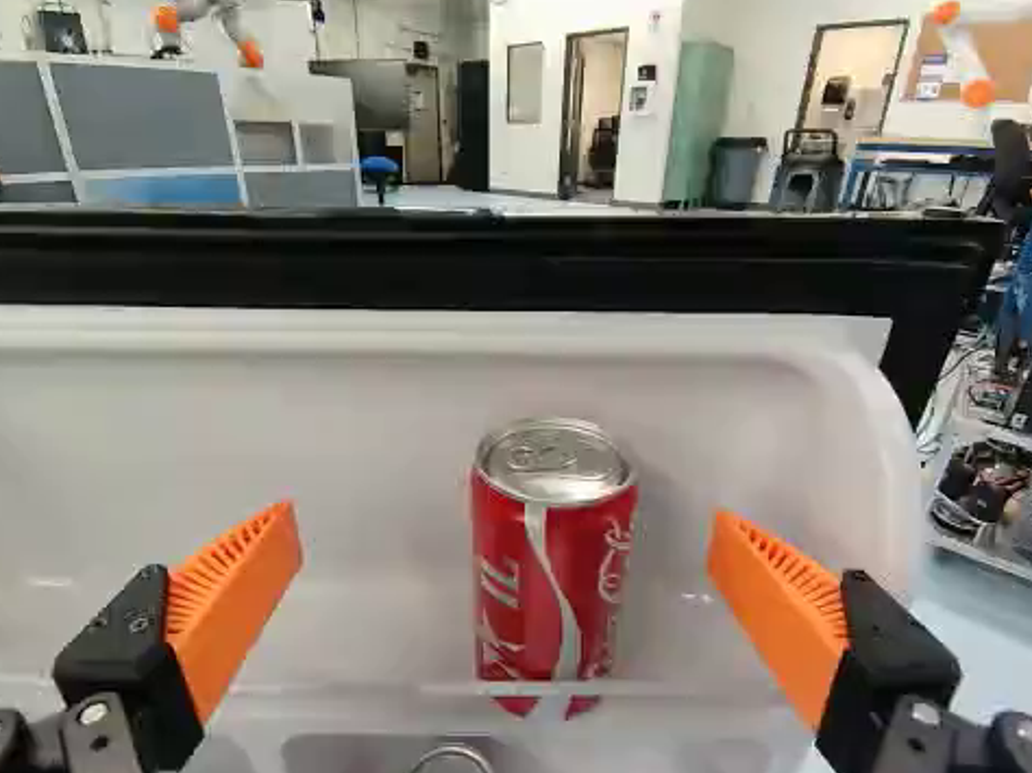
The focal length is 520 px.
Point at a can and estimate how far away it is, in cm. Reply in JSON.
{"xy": [556, 495], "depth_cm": 15.7}
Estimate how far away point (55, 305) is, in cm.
18.2
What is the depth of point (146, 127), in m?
2.823
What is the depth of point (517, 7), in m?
6.890
